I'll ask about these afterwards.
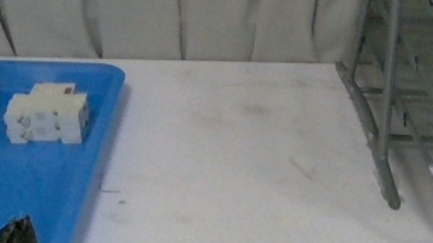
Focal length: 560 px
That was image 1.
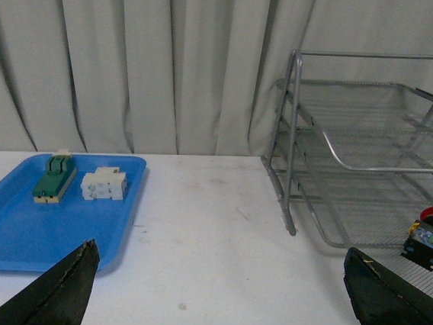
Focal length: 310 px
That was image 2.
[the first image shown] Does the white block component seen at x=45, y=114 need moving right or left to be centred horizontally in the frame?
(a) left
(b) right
b
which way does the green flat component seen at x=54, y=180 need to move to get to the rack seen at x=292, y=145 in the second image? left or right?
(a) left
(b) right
b
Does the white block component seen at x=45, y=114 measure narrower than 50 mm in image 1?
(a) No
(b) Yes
a
